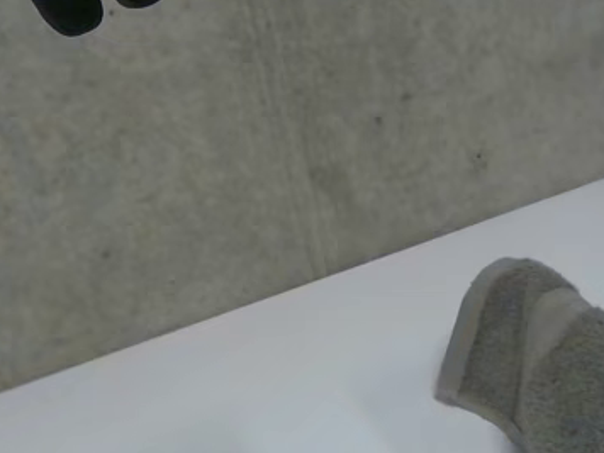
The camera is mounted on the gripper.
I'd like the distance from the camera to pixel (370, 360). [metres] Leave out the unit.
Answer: 0.553
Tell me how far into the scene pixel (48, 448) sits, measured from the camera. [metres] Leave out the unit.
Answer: 0.551
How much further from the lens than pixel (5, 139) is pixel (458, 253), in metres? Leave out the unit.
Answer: 0.101
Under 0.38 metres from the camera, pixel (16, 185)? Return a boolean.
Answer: false
